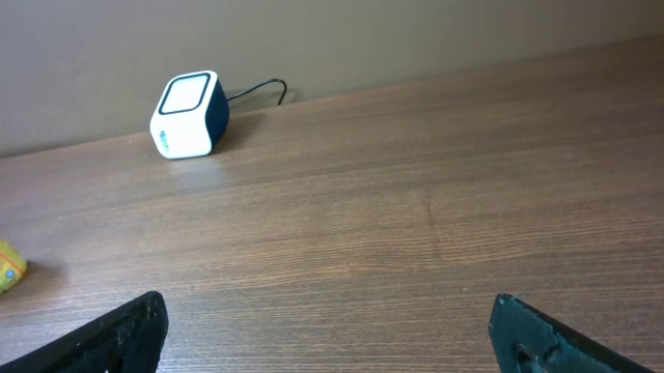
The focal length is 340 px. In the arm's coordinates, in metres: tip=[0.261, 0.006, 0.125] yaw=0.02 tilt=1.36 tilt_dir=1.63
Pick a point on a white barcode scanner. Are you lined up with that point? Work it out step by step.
White barcode scanner: pixel (190, 117)
Going straight down, the gripper lands: below the image
Offset right in the image: about -0.214 m
Offset up in the image: about 0.374 m
Image right, in the arm's axes = (cos(yaw), sin(yaw)) = (cos(0.02), sin(0.02)) = (1.000, 0.020)
Image up, in the arm's axes = (-sin(yaw), cos(yaw)) = (-0.020, 1.000)
Move = offset right * image right + offset up * image up = -0.214 * (1.000, 0.020) + 0.374 * (-0.020, 1.000) = (-0.221, 0.370) m
Target = tip + move = (0.261, 0.006) + (-0.221, 0.370) = (0.040, 0.376) m
Distance to move = sqrt((-0.221)^2 + 0.370^2) = 0.431 m
Lined up (within 0.02 m)? 0.431 >= 0.02, so no
